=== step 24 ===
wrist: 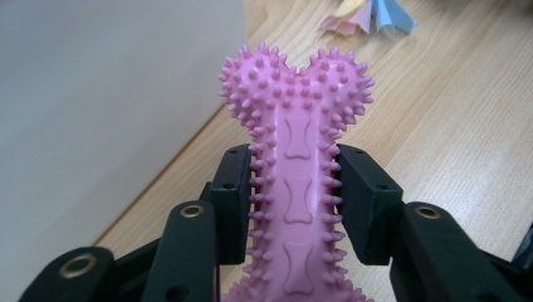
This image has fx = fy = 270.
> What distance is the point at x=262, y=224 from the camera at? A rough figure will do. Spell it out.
Eighty-one millimetres
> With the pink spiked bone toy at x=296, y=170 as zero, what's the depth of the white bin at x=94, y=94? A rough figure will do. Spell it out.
Twenty-seven millimetres
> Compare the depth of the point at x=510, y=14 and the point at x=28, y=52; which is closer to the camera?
The point at x=28, y=52
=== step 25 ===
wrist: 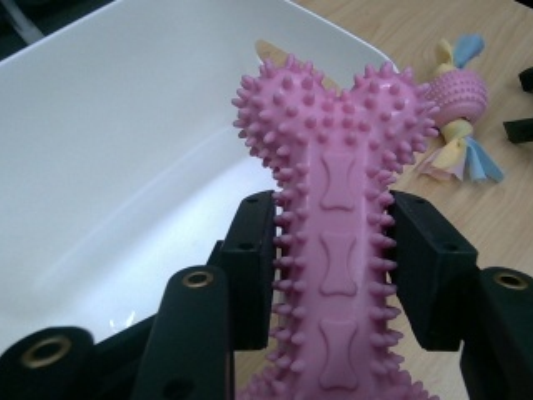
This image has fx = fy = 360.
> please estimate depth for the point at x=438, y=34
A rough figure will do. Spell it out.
Four hundred twenty-three millimetres
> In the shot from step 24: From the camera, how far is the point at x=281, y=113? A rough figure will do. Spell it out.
Ninety millimetres
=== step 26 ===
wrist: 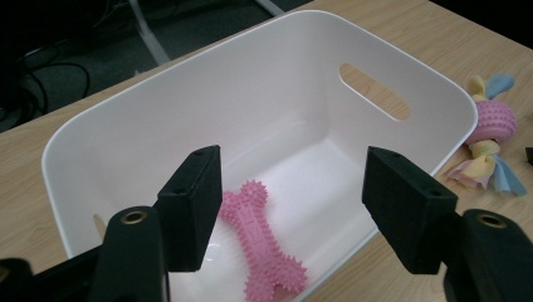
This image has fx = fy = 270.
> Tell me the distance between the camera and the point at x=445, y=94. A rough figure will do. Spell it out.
Two hundred four millimetres
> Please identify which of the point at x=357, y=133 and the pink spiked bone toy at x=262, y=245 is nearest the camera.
The pink spiked bone toy at x=262, y=245
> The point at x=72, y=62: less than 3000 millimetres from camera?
Yes
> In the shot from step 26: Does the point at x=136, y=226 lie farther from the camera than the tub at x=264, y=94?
No
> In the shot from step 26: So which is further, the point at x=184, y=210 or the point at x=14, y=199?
The point at x=14, y=199
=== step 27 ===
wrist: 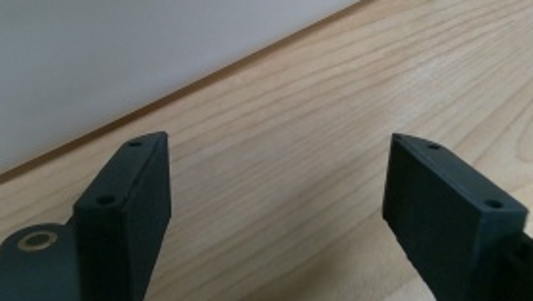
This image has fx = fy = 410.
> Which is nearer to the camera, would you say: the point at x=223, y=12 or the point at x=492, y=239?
The point at x=492, y=239
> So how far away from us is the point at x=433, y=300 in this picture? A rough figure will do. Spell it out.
One hundred seventeen millimetres
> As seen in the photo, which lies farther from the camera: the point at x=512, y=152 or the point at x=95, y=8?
The point at x=512, y=152
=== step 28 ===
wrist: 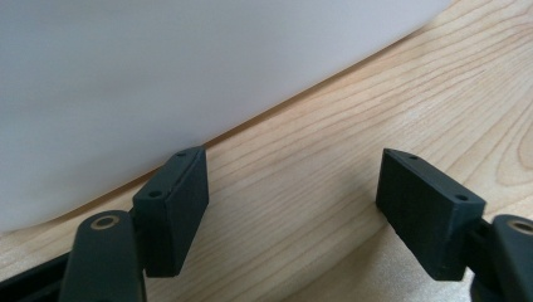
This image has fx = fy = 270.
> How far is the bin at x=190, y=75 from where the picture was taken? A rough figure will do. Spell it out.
Seventy-nine millimetres
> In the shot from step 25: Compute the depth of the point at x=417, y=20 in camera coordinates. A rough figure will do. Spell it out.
Four hundred thirty-seven millimetres
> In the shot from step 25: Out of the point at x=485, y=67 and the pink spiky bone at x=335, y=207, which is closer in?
The pink spiky bone at x=335, y=207
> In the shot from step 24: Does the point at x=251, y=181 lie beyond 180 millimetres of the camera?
No
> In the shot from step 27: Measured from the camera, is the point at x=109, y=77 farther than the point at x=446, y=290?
Yes
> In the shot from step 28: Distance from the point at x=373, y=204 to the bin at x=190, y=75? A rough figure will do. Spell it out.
Eighty millimetres
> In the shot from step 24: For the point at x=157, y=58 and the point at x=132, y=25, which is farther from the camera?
The point at x=157, y=58
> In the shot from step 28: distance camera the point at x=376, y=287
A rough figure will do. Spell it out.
Ninety millimetres
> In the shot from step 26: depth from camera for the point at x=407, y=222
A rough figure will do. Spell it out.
Seventy-six millimetres
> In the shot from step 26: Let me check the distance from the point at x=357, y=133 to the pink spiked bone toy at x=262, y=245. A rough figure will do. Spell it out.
One hundred sixty-one millimetres
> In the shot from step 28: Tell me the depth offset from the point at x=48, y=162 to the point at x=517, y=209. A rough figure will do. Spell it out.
Thirty millimetres
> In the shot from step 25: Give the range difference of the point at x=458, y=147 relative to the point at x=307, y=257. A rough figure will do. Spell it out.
Two hundred thirty-three millimetres
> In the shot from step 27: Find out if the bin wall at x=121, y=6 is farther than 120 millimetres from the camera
No
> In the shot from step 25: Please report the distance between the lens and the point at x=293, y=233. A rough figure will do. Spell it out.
Eighty-four millimetres
